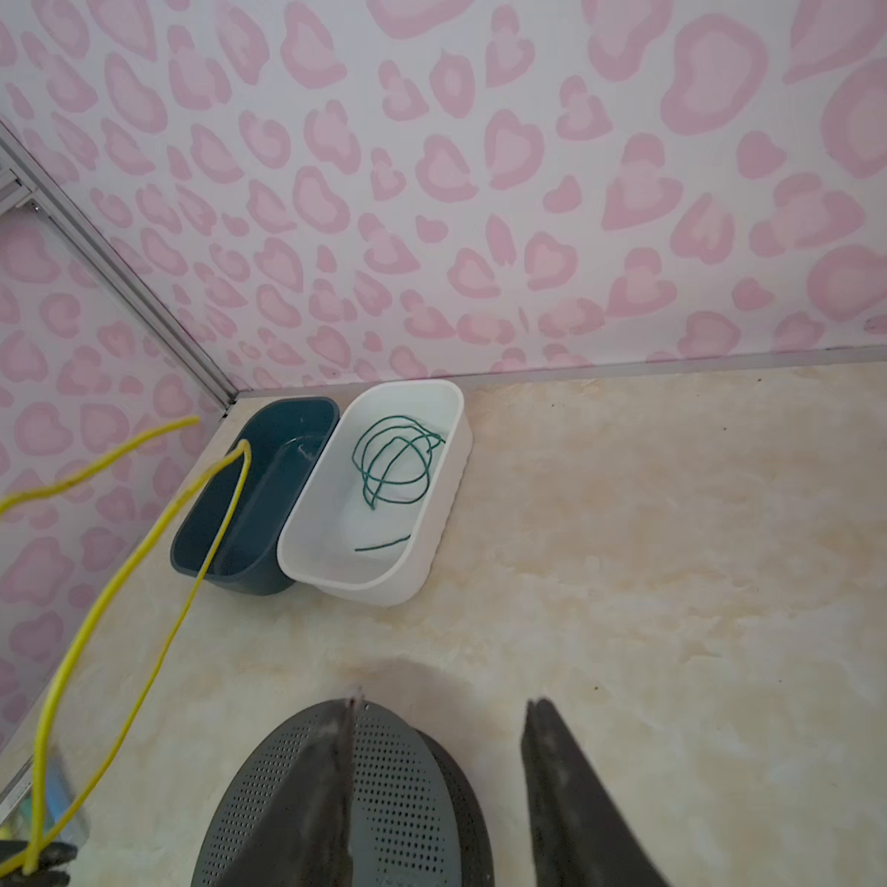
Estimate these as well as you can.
Measure the gap from the fingertips to the white bin at x=451, y=475. In inches, please. Tell me briefly.

About 17 inches.

